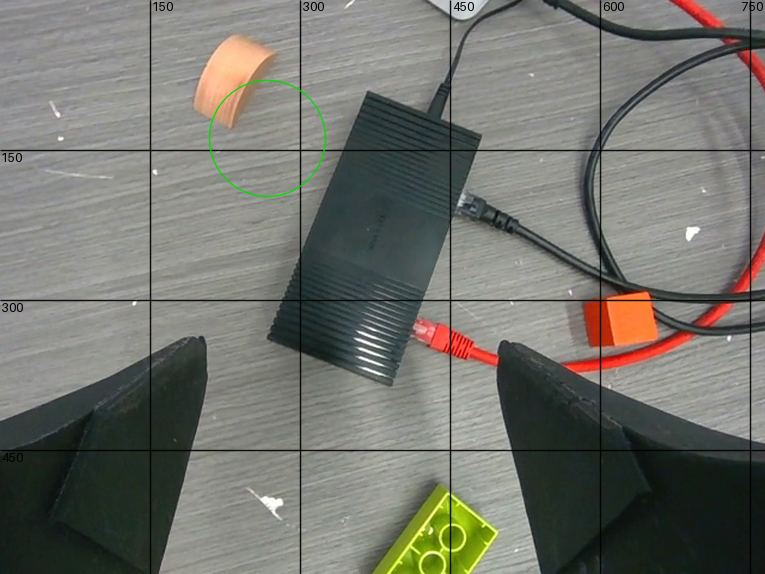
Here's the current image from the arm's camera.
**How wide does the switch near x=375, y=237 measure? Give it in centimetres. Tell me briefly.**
It measures about 6 centimeters.

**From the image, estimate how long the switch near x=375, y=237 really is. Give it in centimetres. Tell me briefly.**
14 centimeters or so.

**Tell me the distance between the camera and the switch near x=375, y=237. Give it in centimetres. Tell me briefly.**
Roughly 26 centimeters.

